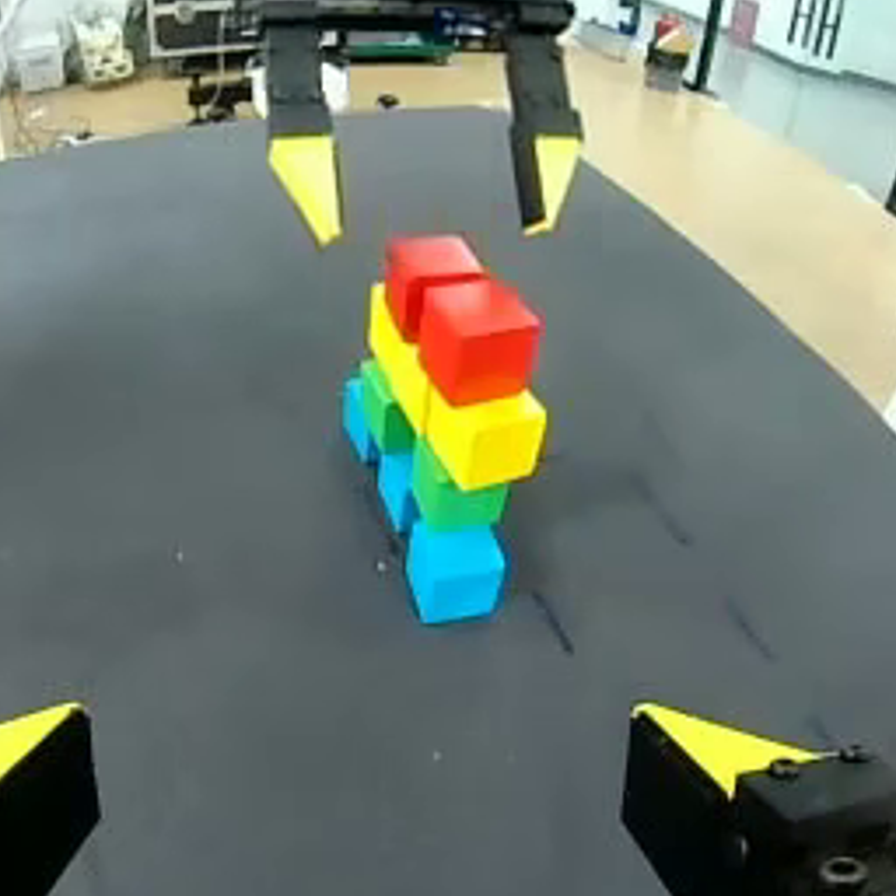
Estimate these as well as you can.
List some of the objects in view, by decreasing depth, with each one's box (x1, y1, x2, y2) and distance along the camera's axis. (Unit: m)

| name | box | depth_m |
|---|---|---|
| blue block | [378, 452, 416, 536] | 0.315 |
| green block | [360, 360, 416, 455] | 0.306 |
| yellow block | [368, 284, 434, 434] | 0.284 |
| blue block | [406, 525, 508, 623] | 0.276 |
| green block | [413, 444, 508, 532] | 0.276 |
| red block | [385, 234, 486, 343] | 0.263 |
| yellow block | [420, 382, 546, 490] | 0.250 |
| red block | [416, 280, 542, 406] | 0.233 |
| yellow block | [634, 704, 826, 794] | 0.081 |

